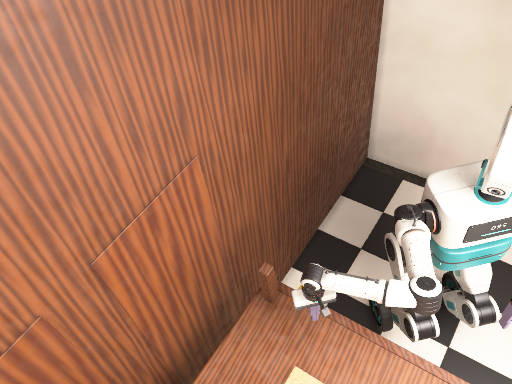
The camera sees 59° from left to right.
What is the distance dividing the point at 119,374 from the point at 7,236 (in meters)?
0.746

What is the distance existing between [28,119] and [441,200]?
1142mm

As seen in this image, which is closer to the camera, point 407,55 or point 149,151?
point 149,151

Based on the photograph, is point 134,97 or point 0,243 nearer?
point 0,243

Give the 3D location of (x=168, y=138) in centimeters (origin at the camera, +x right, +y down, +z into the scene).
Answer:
(-23.8, -14.6, 123.0)

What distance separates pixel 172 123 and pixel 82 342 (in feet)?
2.144

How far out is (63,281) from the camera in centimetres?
110.0

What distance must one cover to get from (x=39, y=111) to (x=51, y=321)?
0.541 meters

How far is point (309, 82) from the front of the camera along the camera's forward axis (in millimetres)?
1844

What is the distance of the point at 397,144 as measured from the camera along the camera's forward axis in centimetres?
280.4

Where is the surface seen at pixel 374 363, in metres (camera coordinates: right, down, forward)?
(0.393, 0.568, 1.496)

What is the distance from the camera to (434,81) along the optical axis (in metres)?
2.353

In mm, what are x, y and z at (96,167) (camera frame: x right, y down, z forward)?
(-372, -57, 1052)

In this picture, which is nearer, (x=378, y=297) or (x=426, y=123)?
(x=378, y=297)

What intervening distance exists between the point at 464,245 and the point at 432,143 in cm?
133.9

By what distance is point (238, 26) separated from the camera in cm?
130.5

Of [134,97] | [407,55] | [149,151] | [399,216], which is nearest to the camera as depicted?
[134,97]

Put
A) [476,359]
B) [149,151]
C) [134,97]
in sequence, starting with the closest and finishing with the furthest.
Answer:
[134,97] → [149,151] → [476,359]

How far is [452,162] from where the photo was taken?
265.5 centimetres

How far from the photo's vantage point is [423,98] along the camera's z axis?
246.4cm

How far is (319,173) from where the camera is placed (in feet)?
7.734

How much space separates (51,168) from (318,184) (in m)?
1.648

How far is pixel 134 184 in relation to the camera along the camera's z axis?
118.4cm
